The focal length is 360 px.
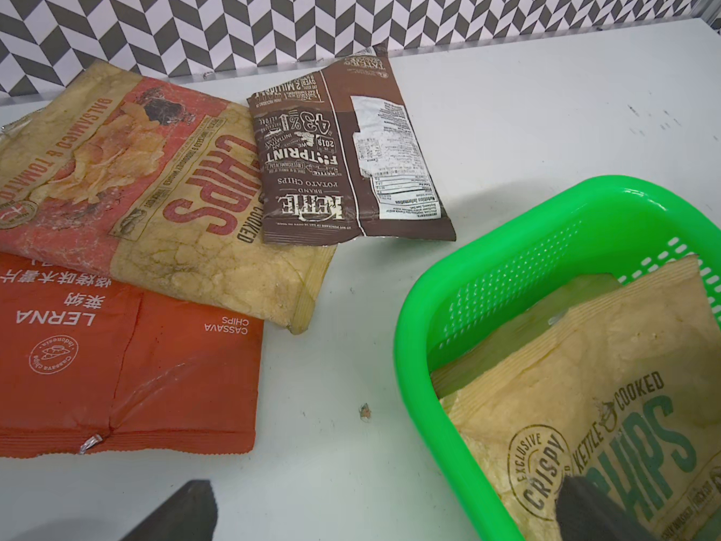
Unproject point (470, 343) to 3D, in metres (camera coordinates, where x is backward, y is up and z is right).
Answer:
(-0.292, -0.056, 0.090)

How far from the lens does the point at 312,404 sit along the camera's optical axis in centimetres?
26.2

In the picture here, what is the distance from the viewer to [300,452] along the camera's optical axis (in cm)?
24.6

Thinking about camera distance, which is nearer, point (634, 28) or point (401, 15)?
point (401, 15)

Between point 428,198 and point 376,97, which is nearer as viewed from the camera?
point 428,198

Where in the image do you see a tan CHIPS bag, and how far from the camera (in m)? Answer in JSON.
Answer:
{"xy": [605, 411], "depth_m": 0.222}

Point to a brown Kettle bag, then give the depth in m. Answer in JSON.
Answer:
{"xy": [342, 161], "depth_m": 0.326}

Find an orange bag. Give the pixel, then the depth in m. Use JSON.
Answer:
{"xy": [73, 373], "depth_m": 0.229}

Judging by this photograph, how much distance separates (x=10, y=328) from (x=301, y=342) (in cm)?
18.8

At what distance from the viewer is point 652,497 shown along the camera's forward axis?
0.207m

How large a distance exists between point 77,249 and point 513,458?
0.307 metres

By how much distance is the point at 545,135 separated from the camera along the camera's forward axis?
433 millimetres

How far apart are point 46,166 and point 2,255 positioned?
7.3 cm

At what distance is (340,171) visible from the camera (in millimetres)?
320

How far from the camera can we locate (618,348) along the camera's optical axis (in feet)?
0.755

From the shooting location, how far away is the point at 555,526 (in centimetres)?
18.8

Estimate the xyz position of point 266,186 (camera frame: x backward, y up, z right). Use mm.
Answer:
(-294, 62, -74)

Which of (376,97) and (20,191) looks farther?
(376,97)

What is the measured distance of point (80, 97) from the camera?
33.4 centimetres

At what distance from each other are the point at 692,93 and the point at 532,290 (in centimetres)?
46.7
